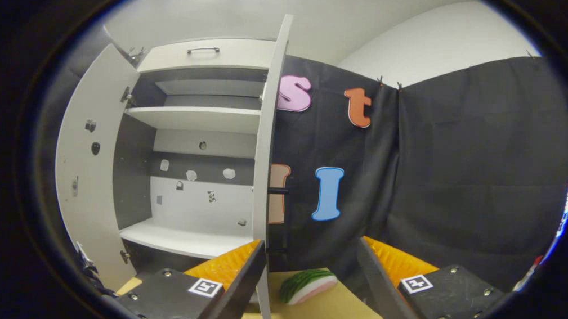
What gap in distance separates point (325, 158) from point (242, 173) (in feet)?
1.24

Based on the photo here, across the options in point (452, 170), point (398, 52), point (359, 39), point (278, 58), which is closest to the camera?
point (278, 58)

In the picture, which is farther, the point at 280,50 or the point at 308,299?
the point at 308,299

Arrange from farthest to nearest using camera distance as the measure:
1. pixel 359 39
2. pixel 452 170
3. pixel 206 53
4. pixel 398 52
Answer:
1. pixel 359 39
2. pixel 398 52
3. pixel 452 170
4. pixel 206 53

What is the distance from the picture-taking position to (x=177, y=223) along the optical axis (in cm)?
62.9

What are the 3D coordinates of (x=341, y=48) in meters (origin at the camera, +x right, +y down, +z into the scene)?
(0.677, -1.647, 1.858)

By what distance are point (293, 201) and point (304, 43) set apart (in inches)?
86.13

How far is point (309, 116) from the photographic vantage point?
32.83 inches

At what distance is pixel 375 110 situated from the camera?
3.003ft

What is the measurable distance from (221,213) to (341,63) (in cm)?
248.0

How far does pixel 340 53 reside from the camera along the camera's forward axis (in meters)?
1.96

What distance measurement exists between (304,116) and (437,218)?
0.84 m

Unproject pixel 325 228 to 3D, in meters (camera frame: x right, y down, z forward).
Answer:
(0.192, 0.373, 0.793)

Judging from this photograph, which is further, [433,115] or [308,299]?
[433,115]

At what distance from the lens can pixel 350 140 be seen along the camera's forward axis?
2.840 feet

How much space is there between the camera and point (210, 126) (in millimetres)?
598

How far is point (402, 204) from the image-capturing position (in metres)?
0.79

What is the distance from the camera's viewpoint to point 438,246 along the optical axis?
0.49 m

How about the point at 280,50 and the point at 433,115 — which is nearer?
the point at 280,50

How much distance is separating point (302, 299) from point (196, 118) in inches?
29.90

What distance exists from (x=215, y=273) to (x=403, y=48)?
1.82m

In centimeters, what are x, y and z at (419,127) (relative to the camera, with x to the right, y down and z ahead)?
(74.0, -21.4, 78.6)

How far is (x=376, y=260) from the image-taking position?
9.0 cm
